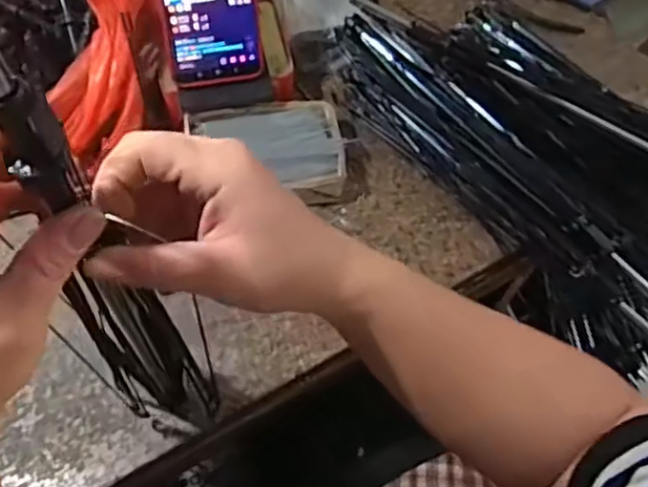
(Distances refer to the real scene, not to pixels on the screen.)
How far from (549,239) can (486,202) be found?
0.058 metres

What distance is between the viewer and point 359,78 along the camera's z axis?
618 mm

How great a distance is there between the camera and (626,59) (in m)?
0.698

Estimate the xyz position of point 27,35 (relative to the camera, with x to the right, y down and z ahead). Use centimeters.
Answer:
(-26.1, -18.3, 56.6)

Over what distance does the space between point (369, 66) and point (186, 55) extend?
0.167 m

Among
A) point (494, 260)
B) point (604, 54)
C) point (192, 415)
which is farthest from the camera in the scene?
point (604, 54)

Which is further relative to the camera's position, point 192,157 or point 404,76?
point 404,76

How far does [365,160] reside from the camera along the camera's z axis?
60.2 centimetres

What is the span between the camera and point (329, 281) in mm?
294

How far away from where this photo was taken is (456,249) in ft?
1.874

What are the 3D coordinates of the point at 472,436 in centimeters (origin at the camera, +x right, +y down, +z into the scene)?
(7.6, 10.0, 36.6)

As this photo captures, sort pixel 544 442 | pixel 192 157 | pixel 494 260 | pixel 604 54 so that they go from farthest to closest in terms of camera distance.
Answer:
pixel 604 54 → pixel 494 260 → pixel 544 442 → pixel 192 157

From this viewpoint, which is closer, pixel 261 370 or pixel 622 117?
pixel 261 370

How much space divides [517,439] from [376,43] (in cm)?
37.4

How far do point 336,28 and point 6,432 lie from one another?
16.90 inches

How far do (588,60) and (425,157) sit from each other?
0.795 ft

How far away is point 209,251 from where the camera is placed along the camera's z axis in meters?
0.269

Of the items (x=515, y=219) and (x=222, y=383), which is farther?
(x=515, y=219)

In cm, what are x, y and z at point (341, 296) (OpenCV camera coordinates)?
(0.7, 2.3, 29.9)

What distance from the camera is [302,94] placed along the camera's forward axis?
2.122ft

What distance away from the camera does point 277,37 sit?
0.612 metres

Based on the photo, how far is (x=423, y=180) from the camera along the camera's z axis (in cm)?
60.1

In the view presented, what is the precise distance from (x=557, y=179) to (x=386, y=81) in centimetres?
16.8
